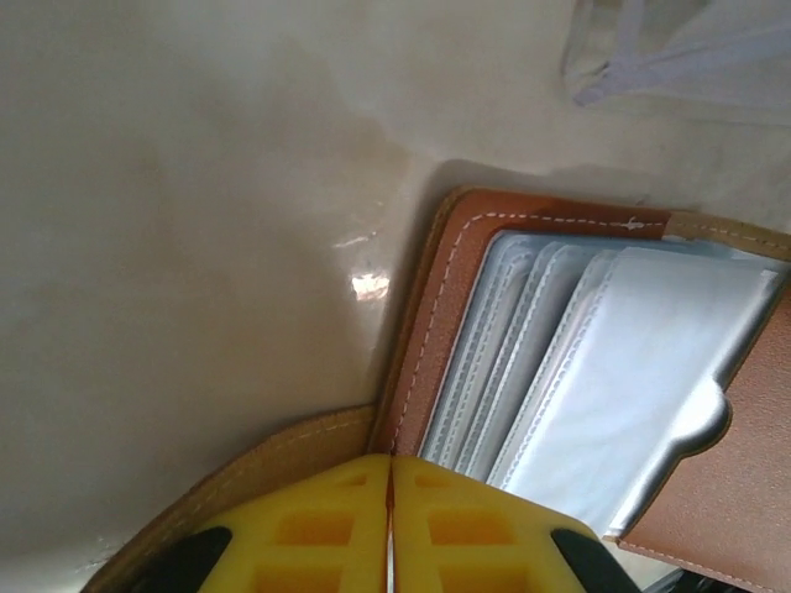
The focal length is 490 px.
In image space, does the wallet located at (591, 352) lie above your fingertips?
yes
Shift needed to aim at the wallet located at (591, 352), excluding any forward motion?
right: 3.8 cm, up: 2.3 cm
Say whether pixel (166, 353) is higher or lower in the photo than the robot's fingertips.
higher
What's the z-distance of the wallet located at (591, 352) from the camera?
9.2 cm
